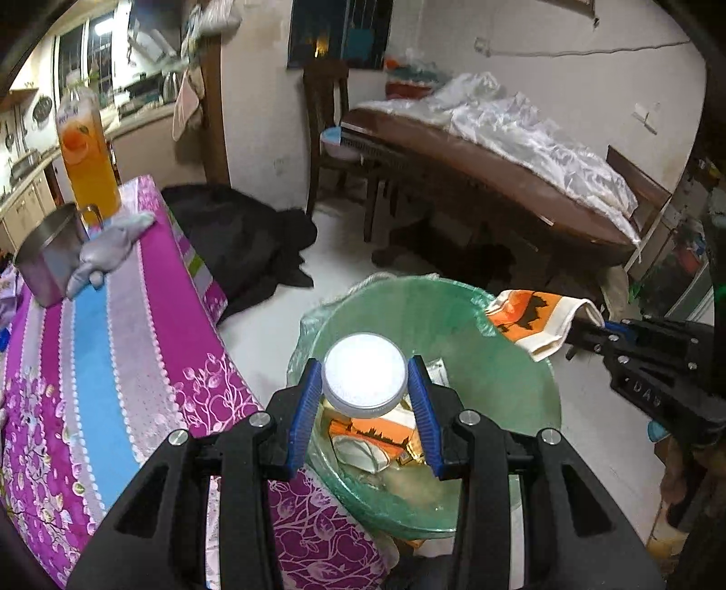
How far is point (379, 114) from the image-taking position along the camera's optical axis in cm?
77.8

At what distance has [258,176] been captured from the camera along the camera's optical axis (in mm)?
1340

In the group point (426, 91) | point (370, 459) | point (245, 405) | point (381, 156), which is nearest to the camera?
point (245, 405)

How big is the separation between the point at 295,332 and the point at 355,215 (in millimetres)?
897

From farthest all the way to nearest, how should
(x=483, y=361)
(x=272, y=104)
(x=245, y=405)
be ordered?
(x=272, y=104) > (x=483, y=361) > (x=245, y=405)

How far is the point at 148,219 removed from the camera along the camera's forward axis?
0.301 meters

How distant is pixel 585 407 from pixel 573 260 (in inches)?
39.13

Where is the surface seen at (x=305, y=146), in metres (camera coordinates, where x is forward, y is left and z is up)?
(1.407, 0.348, 0.887)

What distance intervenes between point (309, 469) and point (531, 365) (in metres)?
0.238

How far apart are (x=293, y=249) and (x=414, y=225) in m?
0.611

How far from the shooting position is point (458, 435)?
0.071 m

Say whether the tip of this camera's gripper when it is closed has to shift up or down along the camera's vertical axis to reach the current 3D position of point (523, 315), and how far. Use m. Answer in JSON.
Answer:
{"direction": "up", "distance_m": 0.024}

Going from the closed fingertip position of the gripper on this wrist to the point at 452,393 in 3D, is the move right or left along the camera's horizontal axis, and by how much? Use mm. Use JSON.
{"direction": "right", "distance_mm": 31}

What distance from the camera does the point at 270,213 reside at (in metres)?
1.365

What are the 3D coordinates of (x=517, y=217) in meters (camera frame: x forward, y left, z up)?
(0.462, -0.293, 0.160)

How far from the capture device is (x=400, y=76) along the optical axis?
1.319 m

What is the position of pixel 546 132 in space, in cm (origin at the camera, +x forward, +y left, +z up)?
(93.1, -85.3, 79.2)

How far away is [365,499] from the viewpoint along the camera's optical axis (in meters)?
0.149

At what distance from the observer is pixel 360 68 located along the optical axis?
1312 millimetres

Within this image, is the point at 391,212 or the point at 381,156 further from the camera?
the point at 391,212

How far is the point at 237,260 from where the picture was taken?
107.2 cm

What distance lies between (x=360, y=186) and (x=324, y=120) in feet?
1.891

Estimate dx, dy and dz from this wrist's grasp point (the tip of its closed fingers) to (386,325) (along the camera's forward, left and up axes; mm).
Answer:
(180, -23, 7)

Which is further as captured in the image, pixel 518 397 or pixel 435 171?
pixel 435 171

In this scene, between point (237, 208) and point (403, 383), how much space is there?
134.7cm

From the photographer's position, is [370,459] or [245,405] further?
[370,459]

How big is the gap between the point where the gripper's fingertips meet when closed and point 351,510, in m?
0.111
